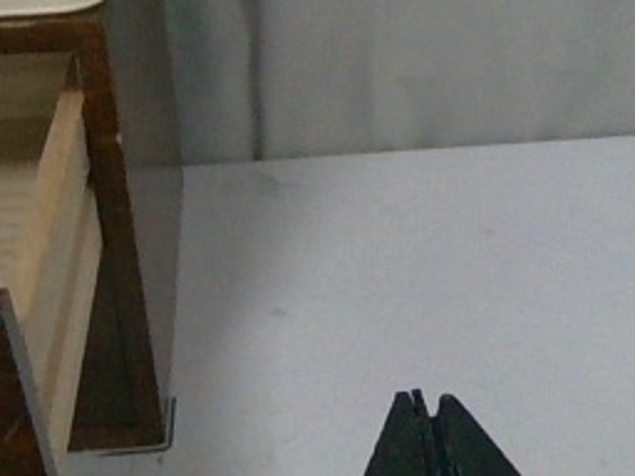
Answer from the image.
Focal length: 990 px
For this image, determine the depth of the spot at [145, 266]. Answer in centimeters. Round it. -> 42 centimeters
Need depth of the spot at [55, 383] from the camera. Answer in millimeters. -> 296 millimeters
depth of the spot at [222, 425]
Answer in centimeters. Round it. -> 49 centimeters
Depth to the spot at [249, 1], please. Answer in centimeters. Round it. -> 63 centimeters
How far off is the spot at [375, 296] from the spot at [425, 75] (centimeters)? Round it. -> 17 centimeters
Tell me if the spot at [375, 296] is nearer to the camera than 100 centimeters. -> yes
